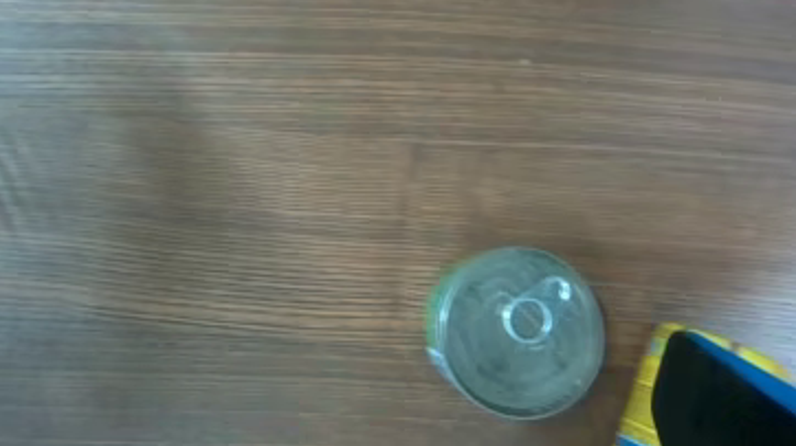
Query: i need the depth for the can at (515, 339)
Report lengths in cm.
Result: 32.0 cm.
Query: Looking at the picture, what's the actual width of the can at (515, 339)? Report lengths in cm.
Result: 7.9 cm.
